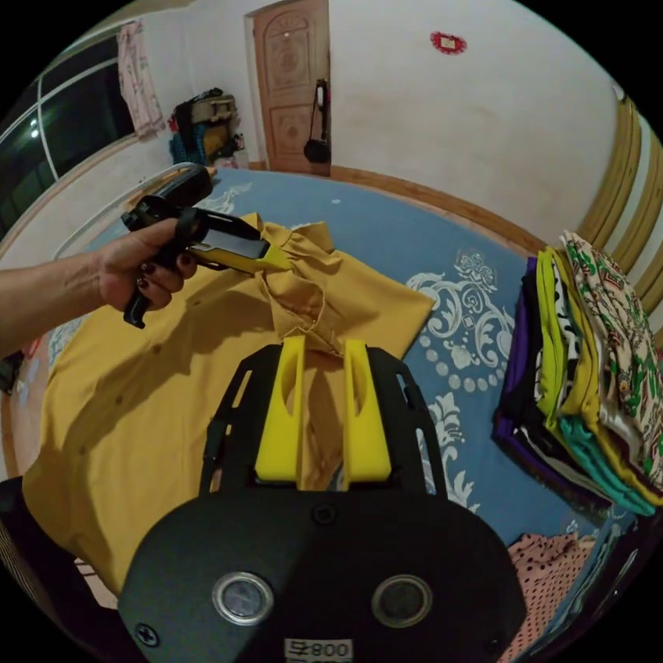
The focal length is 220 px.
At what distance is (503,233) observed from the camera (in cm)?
193.9

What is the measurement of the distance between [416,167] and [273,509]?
313.9cm

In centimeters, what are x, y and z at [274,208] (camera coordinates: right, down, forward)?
(-17.9, -39.3, 62.7)

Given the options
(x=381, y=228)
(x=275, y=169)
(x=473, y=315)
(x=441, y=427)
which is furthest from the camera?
(x=275, y=169)

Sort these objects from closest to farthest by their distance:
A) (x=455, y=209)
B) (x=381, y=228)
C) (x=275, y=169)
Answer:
(x=381, y=228) < (x=455, y=209) < (x=275, y=169)

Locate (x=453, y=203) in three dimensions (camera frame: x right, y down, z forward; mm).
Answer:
(1456, -1534, 2155)

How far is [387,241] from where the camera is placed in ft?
1.688

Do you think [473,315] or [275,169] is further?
[275,169]

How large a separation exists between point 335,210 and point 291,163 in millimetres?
3315

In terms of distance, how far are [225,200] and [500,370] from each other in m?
0.988

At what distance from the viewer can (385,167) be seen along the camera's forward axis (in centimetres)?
235.8

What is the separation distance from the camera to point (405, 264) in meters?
0.470

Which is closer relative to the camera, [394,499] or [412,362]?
[394,499]

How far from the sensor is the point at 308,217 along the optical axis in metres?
0.586

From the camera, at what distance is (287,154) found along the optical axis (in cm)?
279.9

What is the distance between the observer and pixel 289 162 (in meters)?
2.892

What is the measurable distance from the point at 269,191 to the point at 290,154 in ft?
10.087

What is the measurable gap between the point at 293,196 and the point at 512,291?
720mm

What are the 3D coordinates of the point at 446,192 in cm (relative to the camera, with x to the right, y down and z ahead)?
(140.9, -171.6, 218.7)

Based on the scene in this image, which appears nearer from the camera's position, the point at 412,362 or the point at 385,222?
the point at 412,362

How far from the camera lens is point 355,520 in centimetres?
4.1

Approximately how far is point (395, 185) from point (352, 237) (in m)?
2.631

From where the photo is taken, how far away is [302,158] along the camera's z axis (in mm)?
2754
